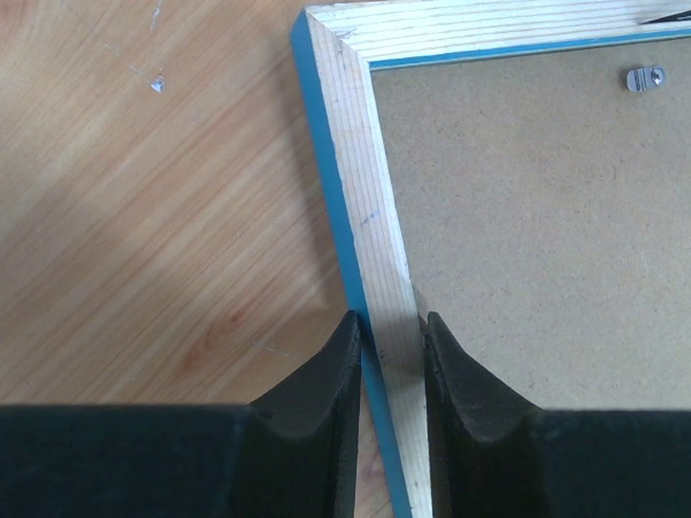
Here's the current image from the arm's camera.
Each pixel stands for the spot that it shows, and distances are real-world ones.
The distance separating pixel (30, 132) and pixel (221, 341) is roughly 6.9 cm.
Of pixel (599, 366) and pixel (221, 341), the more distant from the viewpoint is pixel (599, 366).
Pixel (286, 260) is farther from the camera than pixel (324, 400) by 6.2 cm.
